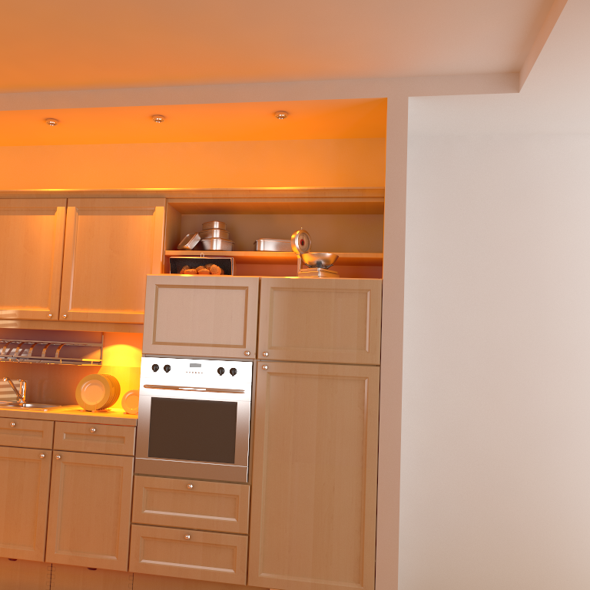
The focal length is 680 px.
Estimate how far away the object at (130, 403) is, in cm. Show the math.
Edge pixels: (130, 390), (130, 414)
Actual size ≈ 13.2 cm
Apparent size = 414 - 390 = 24 px
Depth = focal length × actual size / apparent size = 680 × 13.2 / 24 = 374.0 cm
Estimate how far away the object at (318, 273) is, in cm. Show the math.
Edge pixels: (298, 272), (337, 273)
Actual size ≈ 20.3 cm
Apparent size = √((337 - 298)² + (273 - 272)²) = 39 px
Depth = focal length × actual size / apparent size = 680 × 20.3 / 39 = 353.9 cm
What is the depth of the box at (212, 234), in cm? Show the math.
Edge pixels: (198, 233), (229, 234)
Actual size ≈ 17.7 cm
Apparent size = √((229 - 198)² + (234 - 233)²) = 31 px
Depth = focal length × actual size / apparent size = 680 × 17.7 / 31 = 388.3 cm
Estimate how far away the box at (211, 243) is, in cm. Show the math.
Edge pixels: (193, 247), (233, 248)
Actual size ≈ 22.8 cm
Apparent size = √((233 - 193)² + (248 - 247)²) = 40 px
Depth = focal length × actual size / apparent size = 680 × 22.8 / 40 = 387.6 cm
